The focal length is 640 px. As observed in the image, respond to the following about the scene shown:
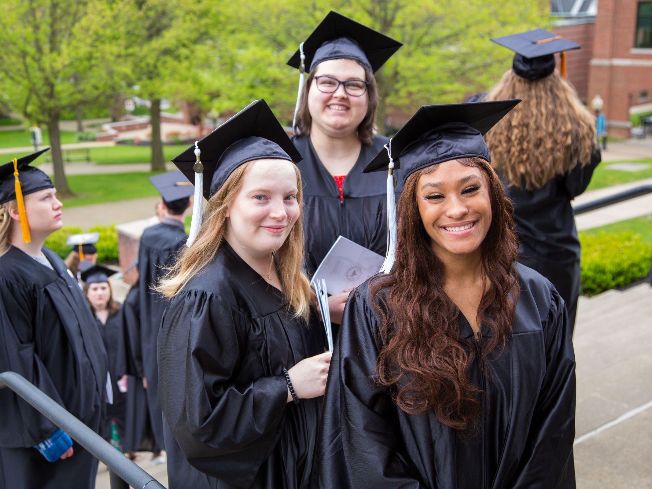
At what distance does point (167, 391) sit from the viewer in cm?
204

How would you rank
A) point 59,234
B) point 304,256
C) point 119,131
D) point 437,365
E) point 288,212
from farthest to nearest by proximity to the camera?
point 119,131, point 59,234, point 304,256, point 288,212, point 437,365

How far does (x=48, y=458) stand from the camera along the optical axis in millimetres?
3027

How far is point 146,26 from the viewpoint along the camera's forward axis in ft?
60.7

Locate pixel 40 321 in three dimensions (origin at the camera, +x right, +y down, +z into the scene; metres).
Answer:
(-1.37, 0.37, 3.06)

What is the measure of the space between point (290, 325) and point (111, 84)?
54.6ft

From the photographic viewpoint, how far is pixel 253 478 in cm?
213

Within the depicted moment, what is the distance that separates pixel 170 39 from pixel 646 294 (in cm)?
1513

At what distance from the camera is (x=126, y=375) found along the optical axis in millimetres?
4920

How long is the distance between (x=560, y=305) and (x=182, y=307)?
3.96ft

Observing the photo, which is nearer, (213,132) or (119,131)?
(213,132)

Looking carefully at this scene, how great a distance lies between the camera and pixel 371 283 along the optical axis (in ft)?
6.52

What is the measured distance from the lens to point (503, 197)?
6.35 feet

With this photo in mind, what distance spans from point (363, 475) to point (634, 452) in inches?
88.6

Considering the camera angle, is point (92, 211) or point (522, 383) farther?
point (92, 211)

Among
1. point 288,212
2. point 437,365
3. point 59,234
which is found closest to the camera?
point 437,365

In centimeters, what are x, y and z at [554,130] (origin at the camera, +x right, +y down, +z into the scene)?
(122, -61, 340)

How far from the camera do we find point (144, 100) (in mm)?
19777

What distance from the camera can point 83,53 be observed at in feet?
51.9

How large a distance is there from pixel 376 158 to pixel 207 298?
719 mm

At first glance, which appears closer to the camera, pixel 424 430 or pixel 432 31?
pixel 424 430

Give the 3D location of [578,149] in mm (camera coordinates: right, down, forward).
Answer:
(1355, -510, 3429)

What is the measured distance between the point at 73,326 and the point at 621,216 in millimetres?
11809
